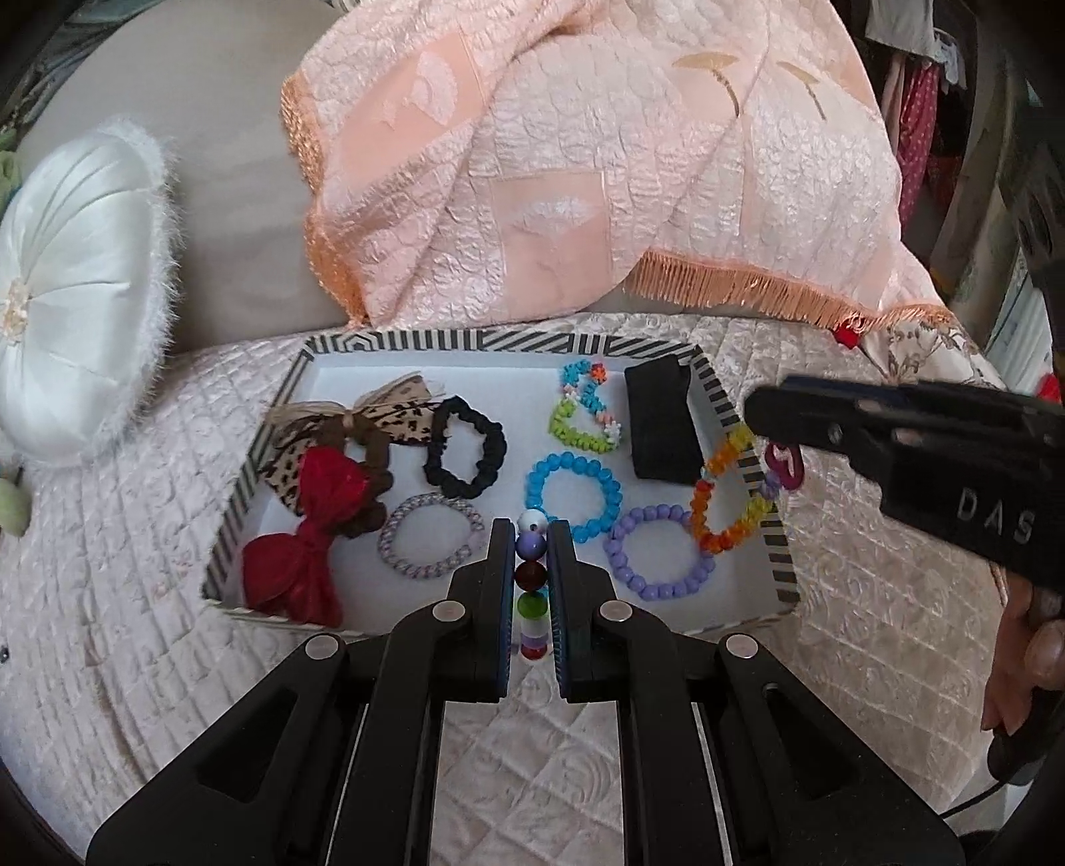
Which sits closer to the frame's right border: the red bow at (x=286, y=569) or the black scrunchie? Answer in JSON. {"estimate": "the black scrunchie"}
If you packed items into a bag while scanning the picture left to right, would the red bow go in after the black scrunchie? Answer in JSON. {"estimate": "no"}
